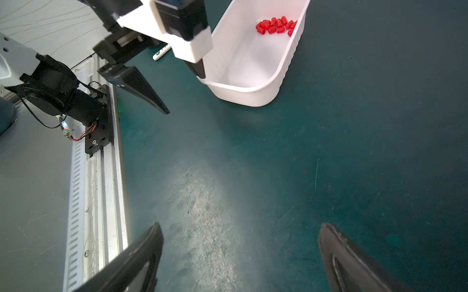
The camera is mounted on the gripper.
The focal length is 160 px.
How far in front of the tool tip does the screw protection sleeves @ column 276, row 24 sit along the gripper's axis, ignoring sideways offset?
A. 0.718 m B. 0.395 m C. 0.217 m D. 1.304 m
B
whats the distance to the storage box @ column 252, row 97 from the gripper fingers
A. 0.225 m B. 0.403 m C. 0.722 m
A
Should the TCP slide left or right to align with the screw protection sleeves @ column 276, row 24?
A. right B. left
A
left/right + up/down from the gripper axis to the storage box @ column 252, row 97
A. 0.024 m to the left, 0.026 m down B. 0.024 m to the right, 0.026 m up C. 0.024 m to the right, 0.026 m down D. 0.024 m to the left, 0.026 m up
B
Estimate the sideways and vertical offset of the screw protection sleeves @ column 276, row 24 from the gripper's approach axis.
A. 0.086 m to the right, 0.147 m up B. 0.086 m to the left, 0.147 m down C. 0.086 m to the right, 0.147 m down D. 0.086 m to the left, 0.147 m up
A
